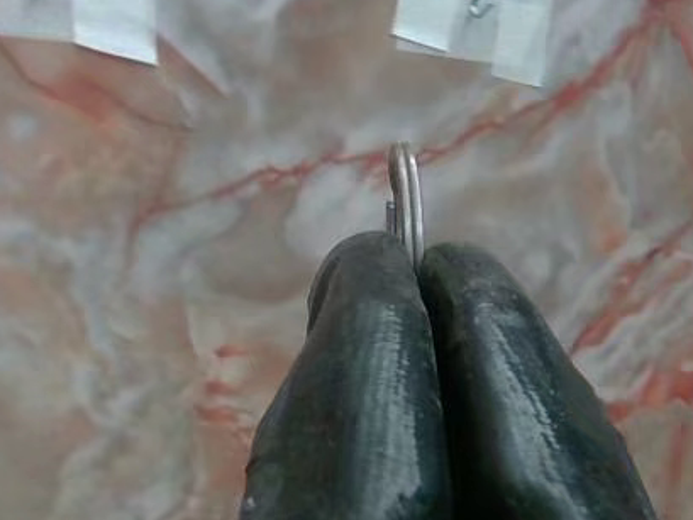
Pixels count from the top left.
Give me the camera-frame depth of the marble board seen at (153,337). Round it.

35 cm.

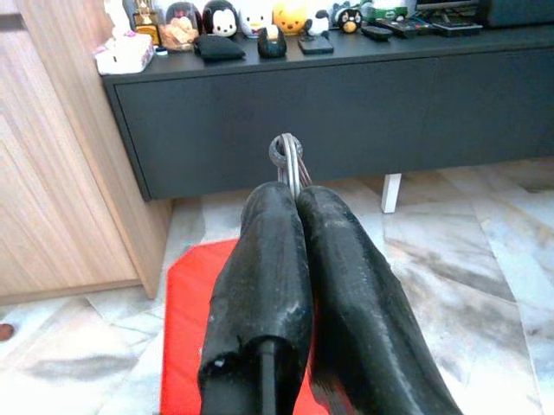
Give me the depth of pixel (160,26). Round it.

94 cm.

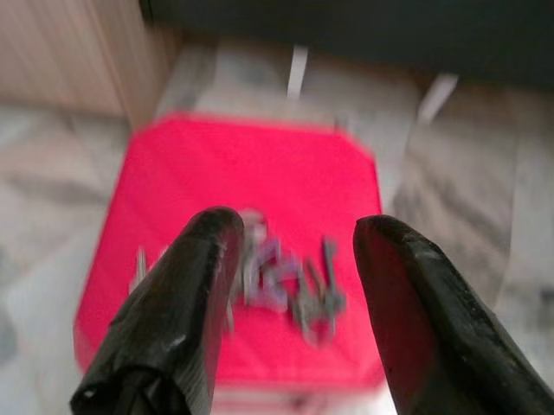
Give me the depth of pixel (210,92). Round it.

103 cm.

